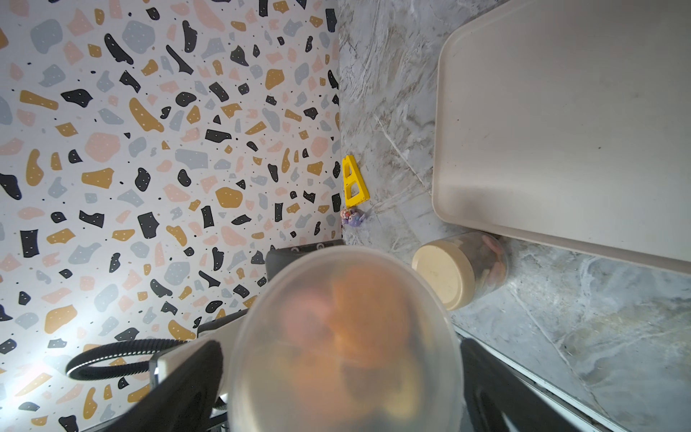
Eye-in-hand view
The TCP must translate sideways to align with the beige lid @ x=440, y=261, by twelve centimetres to the right.
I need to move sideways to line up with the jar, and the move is fourteen centimetres to the right.
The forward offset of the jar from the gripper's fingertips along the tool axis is seventeen centimetres.
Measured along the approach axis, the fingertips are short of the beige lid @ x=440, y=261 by eighteen centimetres.
